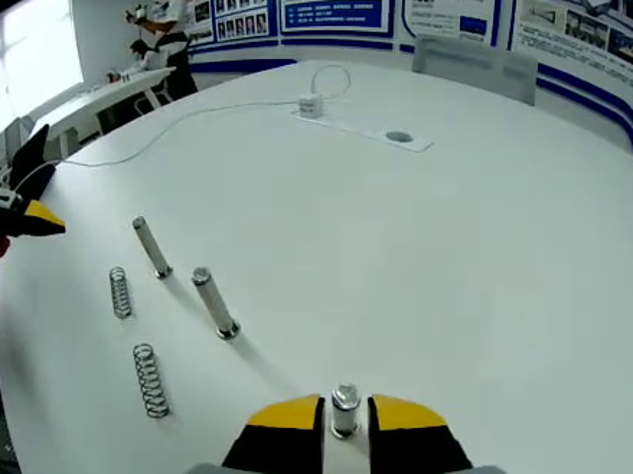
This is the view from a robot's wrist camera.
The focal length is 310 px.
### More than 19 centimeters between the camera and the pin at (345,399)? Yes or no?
No.

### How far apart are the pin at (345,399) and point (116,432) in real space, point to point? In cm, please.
I get 16.1 centimeters.

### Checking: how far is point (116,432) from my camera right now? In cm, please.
About 13.6 centimeters from the camera.

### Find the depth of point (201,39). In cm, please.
Point (201,39) sits about 317.1 centimeters away.

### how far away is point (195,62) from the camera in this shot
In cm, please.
351.3 centimeters.

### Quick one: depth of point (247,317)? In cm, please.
Estimated at 20.6 centimeters.

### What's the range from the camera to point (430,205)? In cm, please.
Its depth is about 29.2 centimeters.

